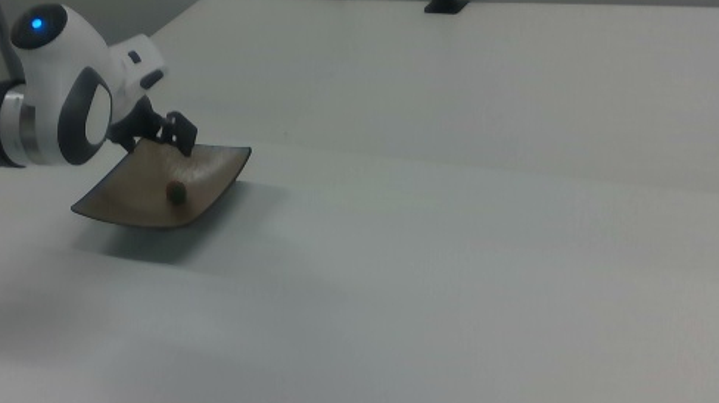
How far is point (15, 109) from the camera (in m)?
0.998
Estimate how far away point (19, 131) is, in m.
0.995
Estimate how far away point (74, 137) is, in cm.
99.2
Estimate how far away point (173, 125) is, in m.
1.187
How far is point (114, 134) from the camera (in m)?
1.173
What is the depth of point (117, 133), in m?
1.169
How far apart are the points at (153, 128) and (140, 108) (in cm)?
4.9
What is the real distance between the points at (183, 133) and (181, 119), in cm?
1.8
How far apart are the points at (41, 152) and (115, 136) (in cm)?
18.8
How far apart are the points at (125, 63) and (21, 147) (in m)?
0.186
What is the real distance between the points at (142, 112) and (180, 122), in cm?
5.9
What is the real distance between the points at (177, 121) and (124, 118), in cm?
8.0
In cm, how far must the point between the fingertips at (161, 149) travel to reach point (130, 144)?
4.6
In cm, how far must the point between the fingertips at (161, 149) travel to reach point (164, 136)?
7.3
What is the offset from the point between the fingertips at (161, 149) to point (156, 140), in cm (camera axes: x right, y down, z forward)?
0.3, -0.9, -7.9
